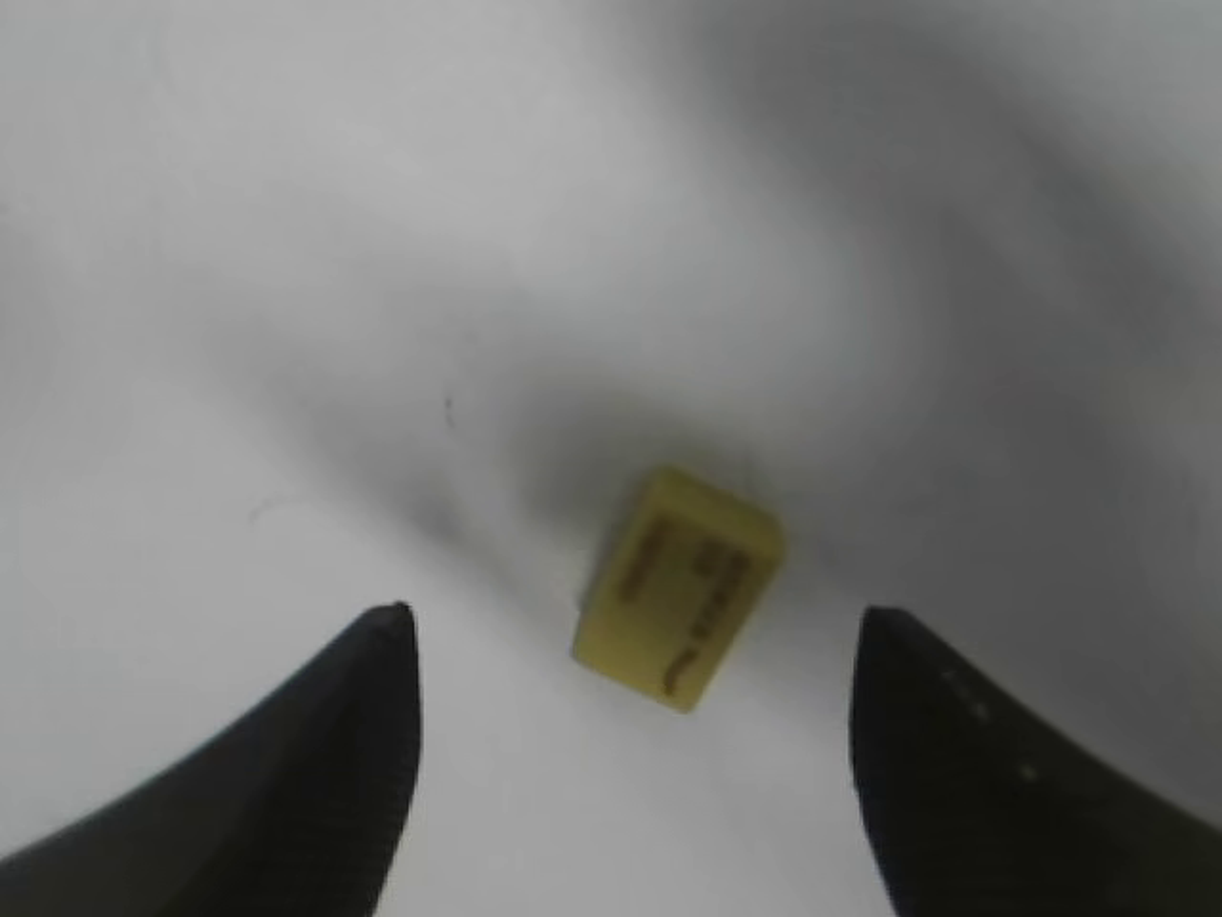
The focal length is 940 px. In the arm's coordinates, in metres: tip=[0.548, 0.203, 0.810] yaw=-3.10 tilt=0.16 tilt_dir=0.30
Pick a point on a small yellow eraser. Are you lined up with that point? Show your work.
Small yellow eraser: at (678, 589)
Going straight down, the gripper lands at: (656, 587)
Gap right in the picture ≈ 0.003 m
Gap up in the picture ≈ 0.000 m
Picture right, in the arm's axes = (cos(yaw), sin(yaw)) = (cos(-3.10), sin(-3.10)) = (-0.999, -0.042)
Picture up, in the arm's axes = (-sin(yaw), cos(yaw)) = (0.042, -0.999)
Move = gap right * picture right + gap up * picture up = 0.003 * (-0.999, -0.042) + 0.000 * (0.042, -0.999) = (-0.003, 0.000) m
New position = tip + move = (0.548, 0.203) + (-0.003, 0.000) = (0.545, 0.203) m
Length of the move = sqrt((-0.003)^2 + 0.000^2) = 0.003 m
Lined up (within 0.02 m)? 0.003 < 0.02, so yes
